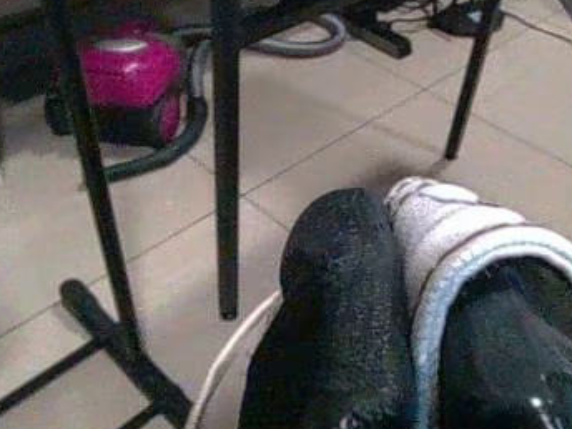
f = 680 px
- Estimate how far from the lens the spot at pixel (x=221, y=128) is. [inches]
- 30.3 in
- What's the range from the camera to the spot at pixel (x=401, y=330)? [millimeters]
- 67 mm
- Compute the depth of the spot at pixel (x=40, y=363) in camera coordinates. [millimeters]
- 935 mm
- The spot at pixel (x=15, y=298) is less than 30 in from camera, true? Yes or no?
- no
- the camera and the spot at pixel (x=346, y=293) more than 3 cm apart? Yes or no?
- yes
